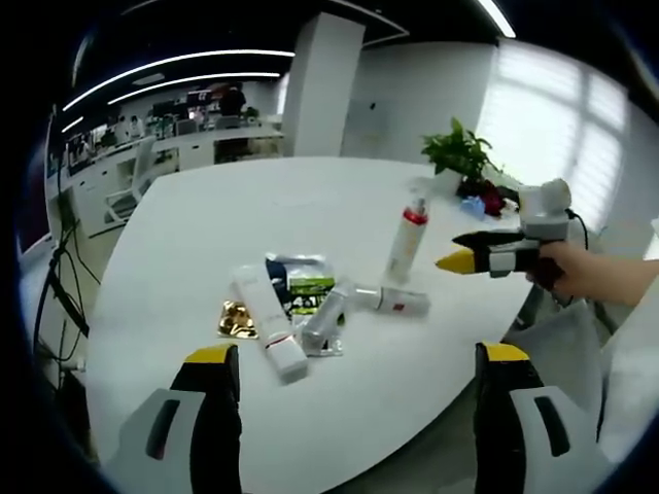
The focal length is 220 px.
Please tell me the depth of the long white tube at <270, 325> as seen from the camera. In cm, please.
About 24.2 cm
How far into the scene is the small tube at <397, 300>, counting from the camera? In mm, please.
About 317 mm
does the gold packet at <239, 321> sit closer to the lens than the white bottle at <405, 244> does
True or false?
True
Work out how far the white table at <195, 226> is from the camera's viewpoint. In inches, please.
About 16.7 in
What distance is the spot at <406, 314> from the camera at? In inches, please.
About 13.0 in
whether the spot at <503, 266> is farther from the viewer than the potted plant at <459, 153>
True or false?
False
